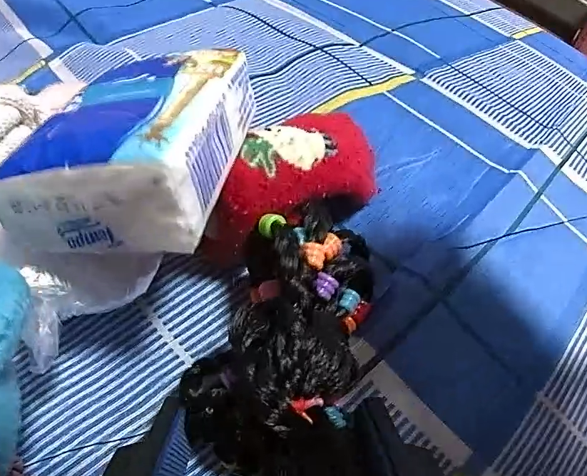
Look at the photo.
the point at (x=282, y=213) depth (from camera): 13.6 centimeters.
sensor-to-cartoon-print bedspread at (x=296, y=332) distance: Not in the image.
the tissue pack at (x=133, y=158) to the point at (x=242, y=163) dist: 5.0 centimeters.
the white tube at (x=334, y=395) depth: White tube not found.
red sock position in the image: (x=304, y=172)
